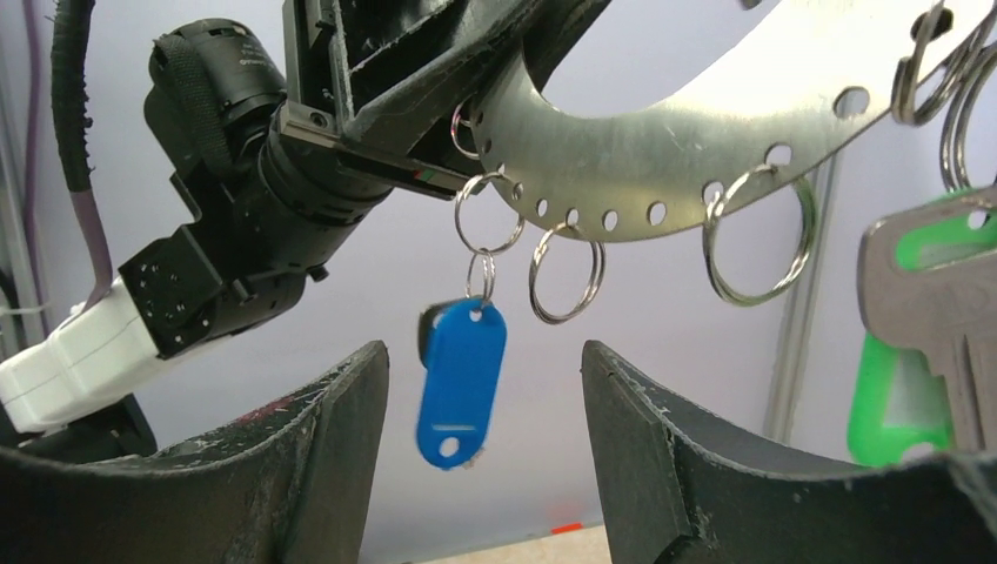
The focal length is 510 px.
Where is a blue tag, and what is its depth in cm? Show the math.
Pixel: (466, 355)
Edge pixels: (427, 378), (495, 389)
Apparent size = sqrt((495 - 427)**2 + (389 - 378)**2) = 69 px
Real size ~ 2.0 cm
Distance from the camera = focal length * real size / apparent size = 510 * 2.0 / 69 = 14.8 cm
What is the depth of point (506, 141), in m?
0.13
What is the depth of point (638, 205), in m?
0.10
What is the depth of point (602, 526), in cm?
74.0
